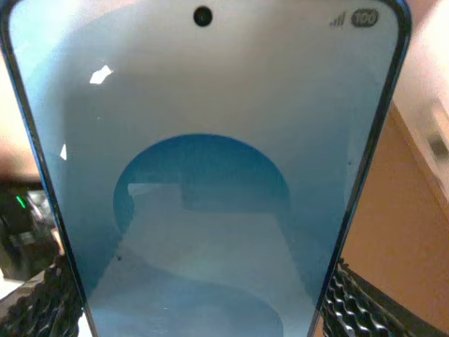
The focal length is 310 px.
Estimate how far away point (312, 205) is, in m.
0.07
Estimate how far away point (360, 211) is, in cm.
83.3
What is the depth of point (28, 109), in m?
0.06
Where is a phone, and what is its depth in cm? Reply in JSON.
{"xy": [205, 104], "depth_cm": 6.2}
